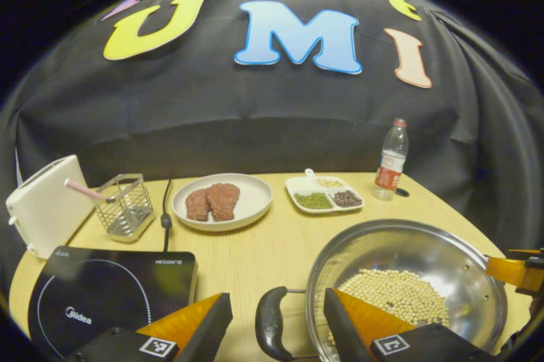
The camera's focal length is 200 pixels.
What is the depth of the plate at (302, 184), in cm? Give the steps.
Actual size ≈ 18.3 cm
Edge pixels: (285, 184), (362, 207)
Size in the image = √((362 - 285)² + (207 - 184)²) = 80 px
Distance = focal length · actual size / size in the image = 200 · 18.3 / 80 = 45.8 cm
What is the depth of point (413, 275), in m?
0.230
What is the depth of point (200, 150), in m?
0.505
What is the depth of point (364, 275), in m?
0.242
